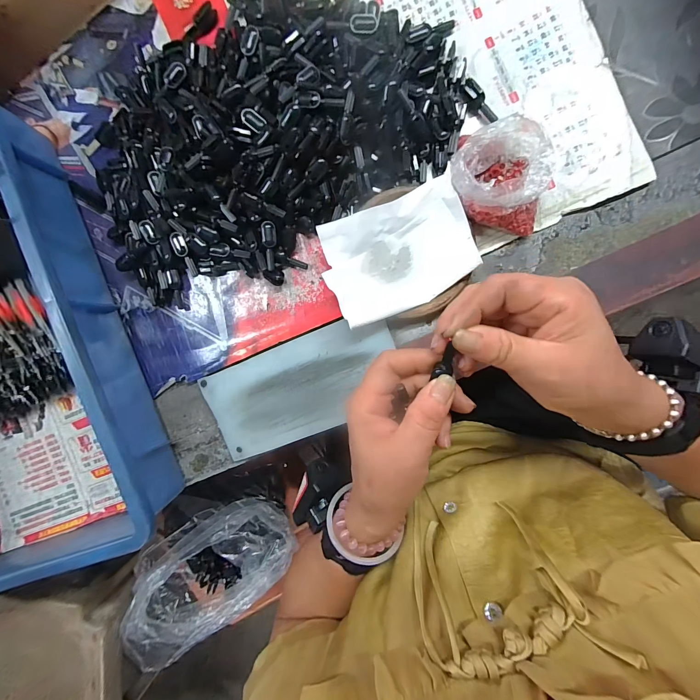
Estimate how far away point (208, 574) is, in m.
0.39
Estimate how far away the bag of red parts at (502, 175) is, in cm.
26.6
